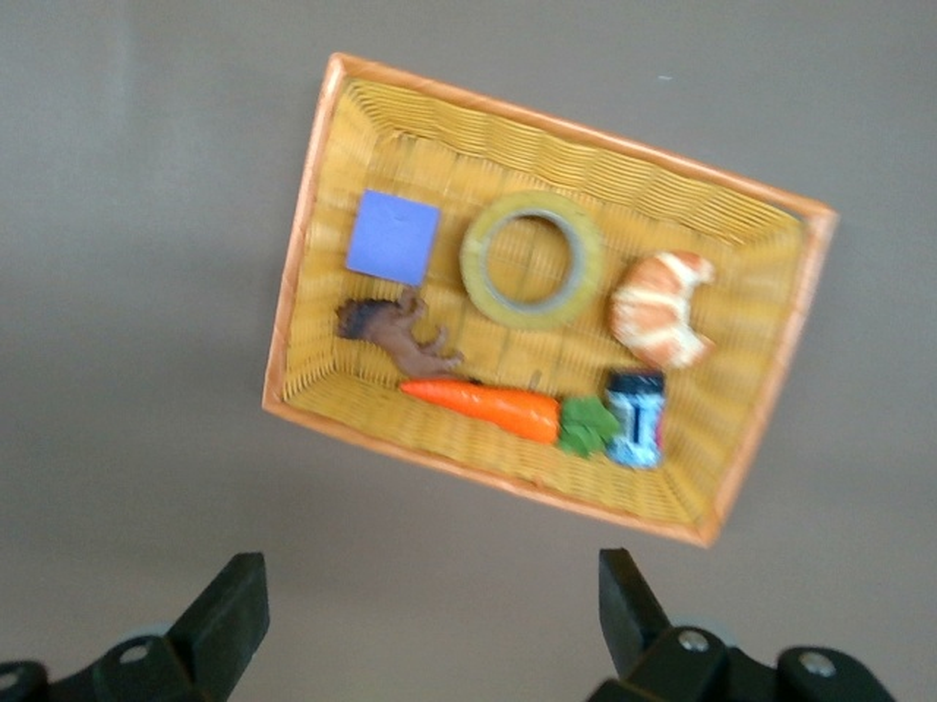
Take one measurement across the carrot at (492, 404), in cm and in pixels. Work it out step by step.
Actual span ≈ 13.6 cm
Opposite edges: (408, 380), (558, 423)
Apparent span = √((558 - 408)² + (423 - 380)²) = 156 px
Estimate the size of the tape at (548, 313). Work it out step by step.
Actual span ≈ 11.5 cm
Opposite edges: (460, 260), (602, 260)
Apparent span = 602 - 460 = 142 px
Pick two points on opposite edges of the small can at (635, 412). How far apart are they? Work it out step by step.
Actual span ≈ 8.1 cm
Opposite edges: (635, 370), (635, 467)
Apparent span = 467 - 370 = 97 px
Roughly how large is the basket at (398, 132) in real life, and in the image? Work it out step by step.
Actual span ≈ 39.7 cm
Opposite edges: (292, 231), (782, 381)
Apparent span = √((782 - 292)² + (381 - 231)²) = 512 px
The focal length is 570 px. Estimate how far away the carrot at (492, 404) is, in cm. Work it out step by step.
Distance from the camera = focal length × actual span / apparent span = 570 × 13.6 / 156 = 49.7 cm
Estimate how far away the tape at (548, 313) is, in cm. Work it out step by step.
Distance from the camera = focal length × actual span / apparent span = 570 × 11.5 / 142 = 46.2 cm
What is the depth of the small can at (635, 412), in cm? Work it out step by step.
Distance from the camera = focal length × actual span / apparent span = 570 × 8.1 / 97 = 47.6 cm
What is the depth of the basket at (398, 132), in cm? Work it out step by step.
Distance from the camera = focal length × actual span / apparent span = 570 × 39.7 / 512 = 44.2 cm
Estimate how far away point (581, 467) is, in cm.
49.0
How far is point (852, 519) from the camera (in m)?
0.522
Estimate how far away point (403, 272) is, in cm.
43.7
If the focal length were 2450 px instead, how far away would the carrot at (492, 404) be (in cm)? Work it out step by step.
Distance from the camera = focal length × actual span / apparent span = 2450 × 13.6 / 156 = 213.6 cm
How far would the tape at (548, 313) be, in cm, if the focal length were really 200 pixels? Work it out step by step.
Distance from the camera = focal length × actual span / apparent span = 200 × 11.5 / 142 = 16.2 cm
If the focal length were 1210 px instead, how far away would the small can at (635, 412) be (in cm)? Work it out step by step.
Distance from the camera = focal length × actual span / apparent span = 1210 × 8.1 / 97 = 101.0 cm
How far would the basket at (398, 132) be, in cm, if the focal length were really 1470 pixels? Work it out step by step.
Distance from the camera = focal length × actual span / apparent span = 1470 × 39.7 / 512 = 114.0 cm
